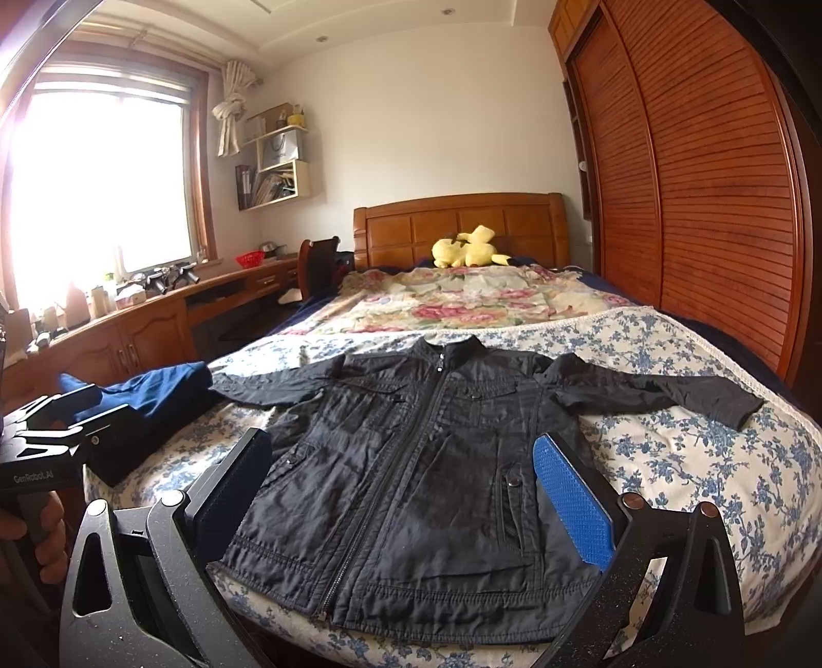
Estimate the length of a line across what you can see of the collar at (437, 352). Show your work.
Physical size ≈ 18.1 cm
Endpoints: (412, 353), (485, 351)
Apparent size = √((485 - 412)² + (353 - 351)²) = 73 px
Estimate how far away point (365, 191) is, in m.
2.113
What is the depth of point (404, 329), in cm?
105.6
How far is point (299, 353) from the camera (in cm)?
88.6
